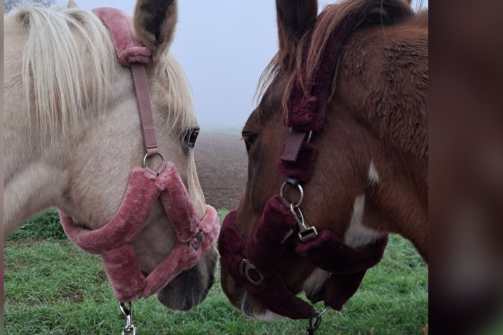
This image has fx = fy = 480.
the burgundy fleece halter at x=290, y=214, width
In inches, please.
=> Somewhere near 9.8 inches.
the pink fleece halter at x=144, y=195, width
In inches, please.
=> Somewhere near 10.6 inches.
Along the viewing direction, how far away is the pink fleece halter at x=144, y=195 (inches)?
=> Close to 32.5 inches.
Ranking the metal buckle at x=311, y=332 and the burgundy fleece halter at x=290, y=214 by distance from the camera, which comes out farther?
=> the metal buckle
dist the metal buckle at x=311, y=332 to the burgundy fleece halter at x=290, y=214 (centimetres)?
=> I'd say 30.3 centimetres.
